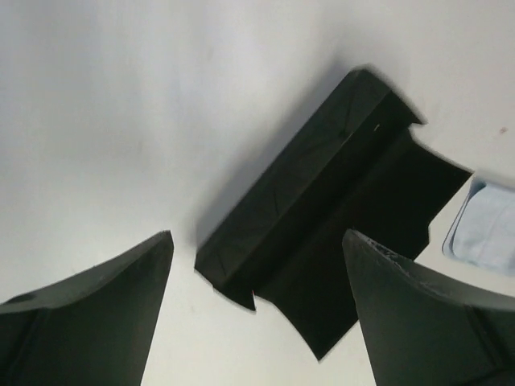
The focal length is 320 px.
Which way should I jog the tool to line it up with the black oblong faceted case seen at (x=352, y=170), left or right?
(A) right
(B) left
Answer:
A
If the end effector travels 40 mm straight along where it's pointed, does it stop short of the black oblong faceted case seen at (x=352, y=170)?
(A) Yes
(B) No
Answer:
A
